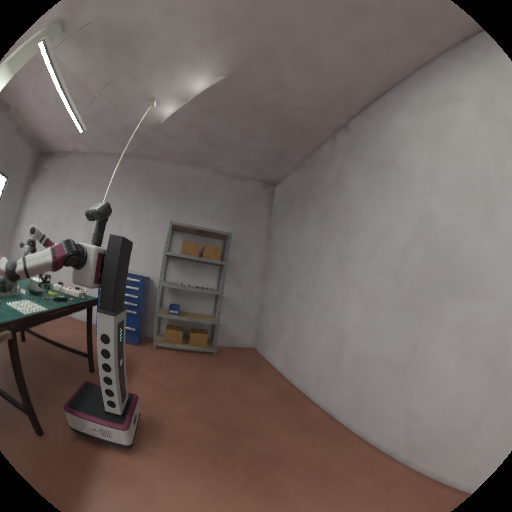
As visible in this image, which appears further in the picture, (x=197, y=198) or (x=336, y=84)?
(x=197, y=198)

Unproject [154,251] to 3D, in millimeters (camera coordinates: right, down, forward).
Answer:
(-1587, -70, 2751)

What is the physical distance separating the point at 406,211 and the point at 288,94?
1584 millimetres

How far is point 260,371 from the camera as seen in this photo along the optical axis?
7.133 ft

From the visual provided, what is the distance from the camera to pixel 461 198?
24.83 inches

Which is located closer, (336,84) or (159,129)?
(336,84)

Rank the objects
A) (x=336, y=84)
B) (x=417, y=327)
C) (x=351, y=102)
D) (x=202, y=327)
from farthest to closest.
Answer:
(x=202, y=327) > (x=351, y=102) > (x=336, y=84) > (x=417, y=327)

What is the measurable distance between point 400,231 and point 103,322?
1.836 m

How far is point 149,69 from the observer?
1.096 metres

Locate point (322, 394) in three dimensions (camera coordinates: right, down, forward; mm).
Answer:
(621, 1293, 1416)

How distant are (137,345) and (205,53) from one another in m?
3.449

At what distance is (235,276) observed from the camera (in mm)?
3161

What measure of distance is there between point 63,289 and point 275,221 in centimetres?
310.1

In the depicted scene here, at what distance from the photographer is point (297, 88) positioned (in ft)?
4.539

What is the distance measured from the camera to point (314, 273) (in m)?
2.006

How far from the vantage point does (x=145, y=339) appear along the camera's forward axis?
244.2 centimetres

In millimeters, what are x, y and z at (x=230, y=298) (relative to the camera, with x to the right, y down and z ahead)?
(-416, 694, 3097)

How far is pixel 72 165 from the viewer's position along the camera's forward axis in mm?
2222

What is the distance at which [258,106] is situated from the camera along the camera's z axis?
1710mm

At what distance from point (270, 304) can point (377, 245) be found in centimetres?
194.0

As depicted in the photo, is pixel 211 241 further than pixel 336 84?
Yes

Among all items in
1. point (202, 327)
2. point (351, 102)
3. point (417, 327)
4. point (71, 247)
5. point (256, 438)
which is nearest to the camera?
point (71, 247)

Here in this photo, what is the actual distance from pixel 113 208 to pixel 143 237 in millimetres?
781
